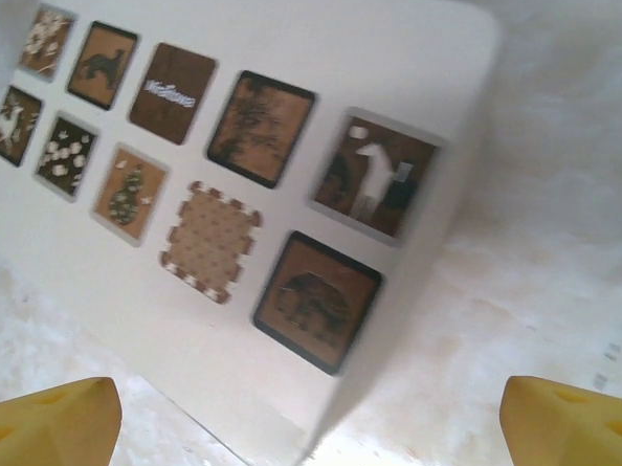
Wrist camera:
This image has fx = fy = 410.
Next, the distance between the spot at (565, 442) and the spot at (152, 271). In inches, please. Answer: 6.0 in
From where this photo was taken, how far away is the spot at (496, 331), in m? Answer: 0.195 m
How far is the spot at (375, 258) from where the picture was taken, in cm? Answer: 13.6 cm
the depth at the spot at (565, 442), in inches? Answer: 2.8 in
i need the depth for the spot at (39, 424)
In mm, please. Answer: 68 mm
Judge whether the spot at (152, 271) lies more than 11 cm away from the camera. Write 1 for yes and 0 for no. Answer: 1
